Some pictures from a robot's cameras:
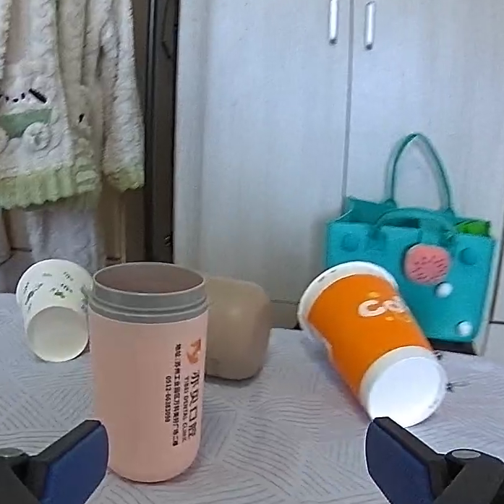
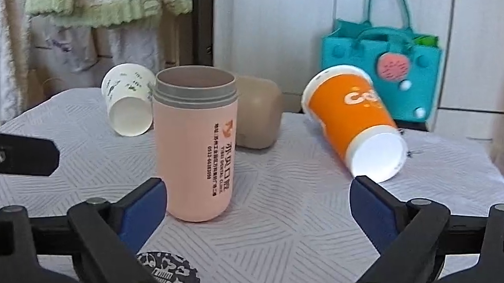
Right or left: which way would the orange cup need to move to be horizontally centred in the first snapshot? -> Left
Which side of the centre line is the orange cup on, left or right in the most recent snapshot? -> Right
